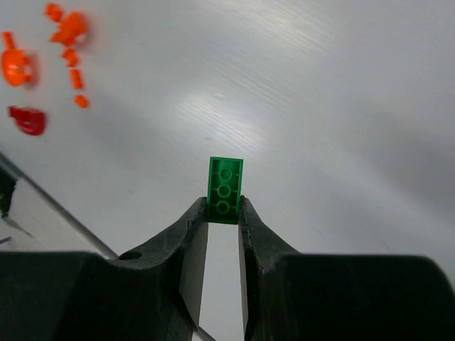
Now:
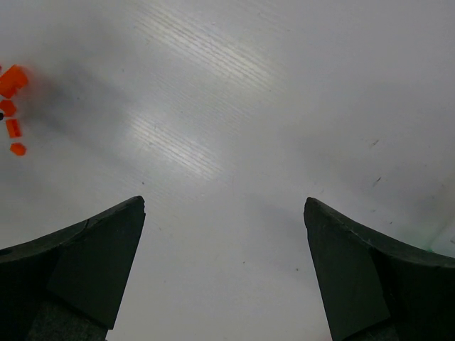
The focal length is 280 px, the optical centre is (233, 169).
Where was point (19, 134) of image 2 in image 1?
[82, 86]
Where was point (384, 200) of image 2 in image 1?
out of view
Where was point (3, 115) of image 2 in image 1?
[65, 66]
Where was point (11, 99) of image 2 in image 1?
[72, 48]
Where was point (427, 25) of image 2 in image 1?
out of view
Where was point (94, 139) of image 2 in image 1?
[156, 88]
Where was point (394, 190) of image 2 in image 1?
out of view
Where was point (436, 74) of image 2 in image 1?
out of view
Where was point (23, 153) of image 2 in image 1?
[87, 106]
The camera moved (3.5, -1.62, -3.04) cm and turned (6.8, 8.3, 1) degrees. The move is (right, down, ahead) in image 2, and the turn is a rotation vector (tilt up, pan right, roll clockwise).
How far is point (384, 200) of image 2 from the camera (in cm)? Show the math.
Match in image 1: out of view, so can't triangulate
Depth by eye ≈ 26.5 cm
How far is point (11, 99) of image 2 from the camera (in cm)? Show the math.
Match in image 1: (72, 48)
Lens distortion: small
Corrected for the turn = (72, 48) rotated by (-6.8, -8.3, -1) degrees = (20, 79)
Disparity in y = 79 - 99 = -20 px
Pixels from centre = 79 - 169 = -90 px
Depth = (focal length * move down - pixels from centre * move ahead) / disparity = (280 * (-1.62) - (-90) * (-3.04)) / (-20) = (-453.6 - 273.6) / (-20) = -727.2 / (-20) = 36.4 cm
